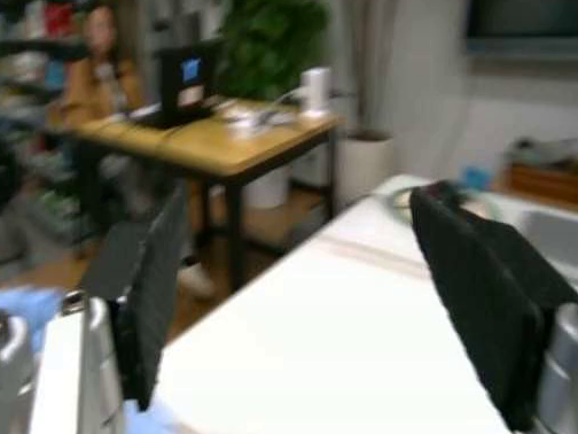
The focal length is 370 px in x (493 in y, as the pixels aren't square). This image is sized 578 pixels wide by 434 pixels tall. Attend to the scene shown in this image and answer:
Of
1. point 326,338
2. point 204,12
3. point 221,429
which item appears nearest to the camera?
point 221,429

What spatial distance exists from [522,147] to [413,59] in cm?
79.6

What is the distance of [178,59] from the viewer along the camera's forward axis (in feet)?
4.97

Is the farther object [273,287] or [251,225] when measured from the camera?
[251,225]

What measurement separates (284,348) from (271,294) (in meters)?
0.10

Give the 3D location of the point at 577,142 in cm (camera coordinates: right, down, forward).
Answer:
(140.8, -27.3, 190.3)

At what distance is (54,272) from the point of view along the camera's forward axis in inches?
84.91

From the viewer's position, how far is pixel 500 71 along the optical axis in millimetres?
2208

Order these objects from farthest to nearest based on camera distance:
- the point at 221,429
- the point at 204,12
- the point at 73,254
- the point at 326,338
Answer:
1. the point at 204,12
2. the point at 73,254
3. the point at 326,338
4. the point at 221,429

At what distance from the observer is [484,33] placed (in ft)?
6.89

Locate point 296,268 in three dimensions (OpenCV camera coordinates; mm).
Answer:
(11, 63, 619)

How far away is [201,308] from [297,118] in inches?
34.97

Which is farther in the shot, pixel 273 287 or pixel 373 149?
pixel 373 149

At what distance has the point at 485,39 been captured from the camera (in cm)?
210.5

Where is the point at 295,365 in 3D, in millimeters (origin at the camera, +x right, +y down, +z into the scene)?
(7, 133, 446)

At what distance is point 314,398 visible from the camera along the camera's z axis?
0.41 metres

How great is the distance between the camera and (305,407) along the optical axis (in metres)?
0.40

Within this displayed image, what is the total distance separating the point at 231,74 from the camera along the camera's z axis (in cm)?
262.4

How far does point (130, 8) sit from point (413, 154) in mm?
2634

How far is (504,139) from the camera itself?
2.27 m

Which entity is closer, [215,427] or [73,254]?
[215,427]

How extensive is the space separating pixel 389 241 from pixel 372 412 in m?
0.33

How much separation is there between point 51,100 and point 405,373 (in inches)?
111.75
